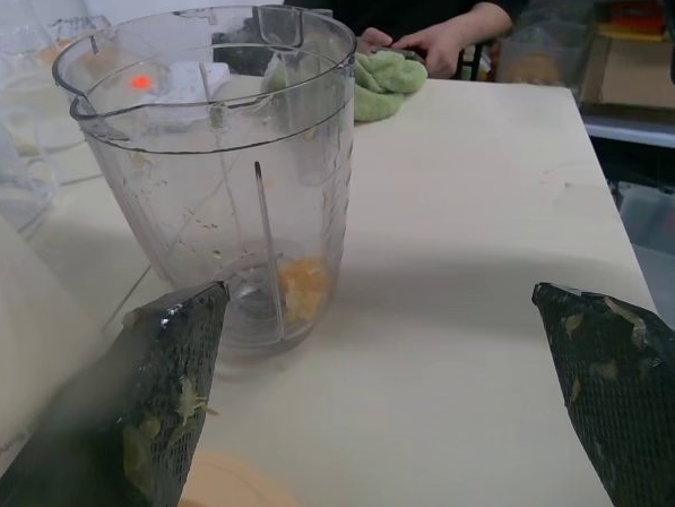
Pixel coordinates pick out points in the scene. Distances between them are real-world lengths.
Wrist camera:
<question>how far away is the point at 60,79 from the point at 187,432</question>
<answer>Around 0.168 m, point to point.</answer>
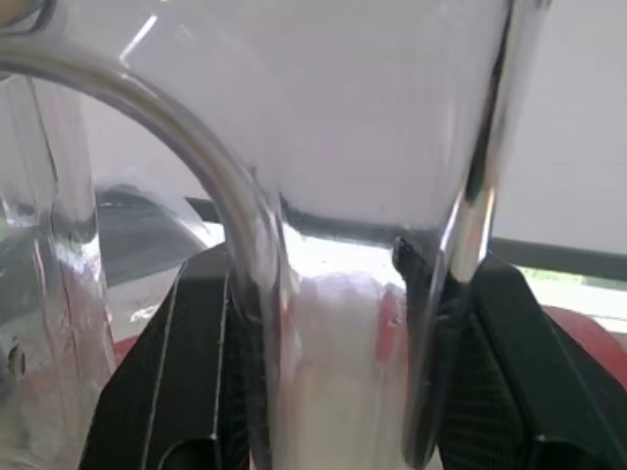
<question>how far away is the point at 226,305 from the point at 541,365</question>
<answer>Around 0.033 m, point to point.</answer>
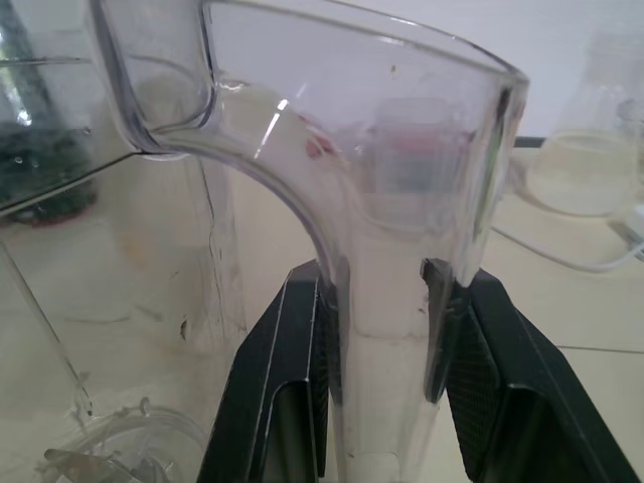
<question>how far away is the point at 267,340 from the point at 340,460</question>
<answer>Around 0.037 m, point to point.</answer>
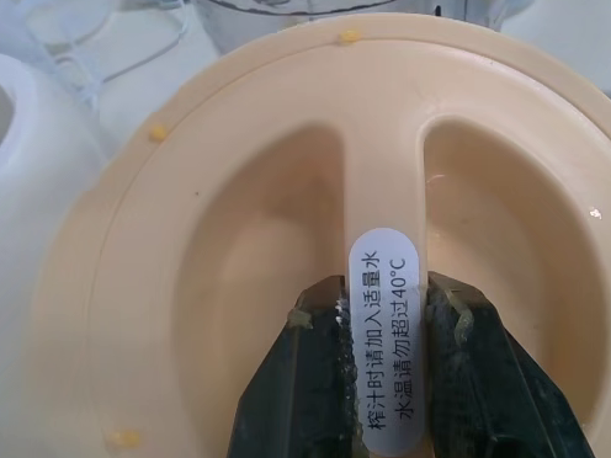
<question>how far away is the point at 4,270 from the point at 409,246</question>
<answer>Around 0.136 m, point to point.</answer>
